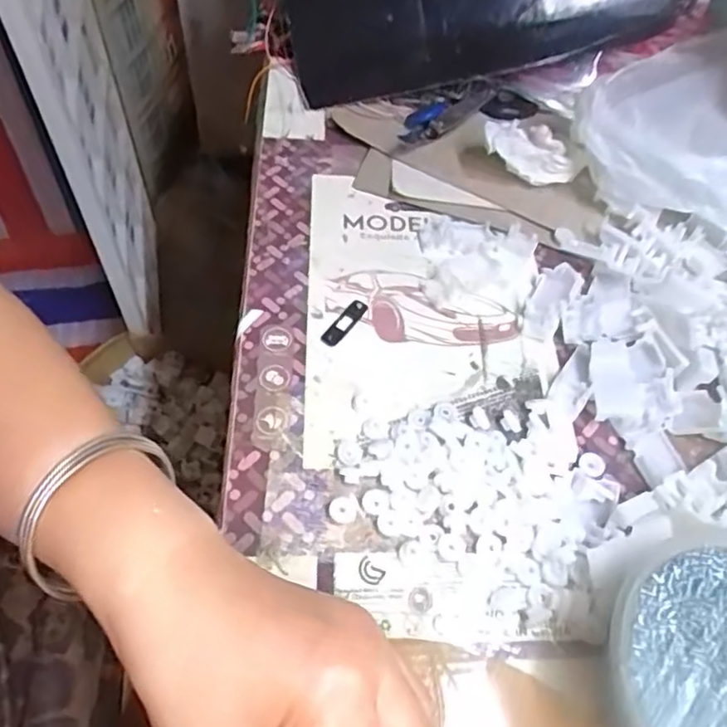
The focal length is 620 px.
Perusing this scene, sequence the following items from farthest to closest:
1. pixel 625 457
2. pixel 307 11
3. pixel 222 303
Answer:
pixel 222 303 > pixel 307 11 > pixel 625 457

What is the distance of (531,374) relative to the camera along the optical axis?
35.3 cm

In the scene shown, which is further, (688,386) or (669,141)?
(669,141)

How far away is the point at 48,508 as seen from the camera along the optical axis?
22.5cm

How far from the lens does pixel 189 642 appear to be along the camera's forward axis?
0.659 ft

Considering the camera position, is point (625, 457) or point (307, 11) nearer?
point (625, 457)

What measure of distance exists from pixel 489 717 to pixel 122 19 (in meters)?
1.173

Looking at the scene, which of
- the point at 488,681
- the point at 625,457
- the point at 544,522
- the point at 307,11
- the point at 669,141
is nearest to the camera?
the point at 488,681

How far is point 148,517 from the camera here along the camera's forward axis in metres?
0.227

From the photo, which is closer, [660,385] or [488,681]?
[488,681]

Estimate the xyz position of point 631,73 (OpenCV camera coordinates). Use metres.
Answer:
(0.182, -0.198, 0.423)

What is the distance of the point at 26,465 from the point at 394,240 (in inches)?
9.86

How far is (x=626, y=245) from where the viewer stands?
1.253ft

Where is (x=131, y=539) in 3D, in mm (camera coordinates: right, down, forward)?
(-82, 62, 219)

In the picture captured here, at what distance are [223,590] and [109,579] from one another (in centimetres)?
3.9

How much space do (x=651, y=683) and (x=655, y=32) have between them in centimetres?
43.3

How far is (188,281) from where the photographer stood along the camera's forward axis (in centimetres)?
139.8

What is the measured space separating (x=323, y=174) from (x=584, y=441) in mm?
244

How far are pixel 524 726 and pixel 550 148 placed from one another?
0.334 m

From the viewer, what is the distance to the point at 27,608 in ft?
1.129

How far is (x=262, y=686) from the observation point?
194mm

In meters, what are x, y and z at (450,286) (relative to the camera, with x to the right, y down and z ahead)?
(0.052, -0.046, 0.375)

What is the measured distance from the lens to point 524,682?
0.879 feet
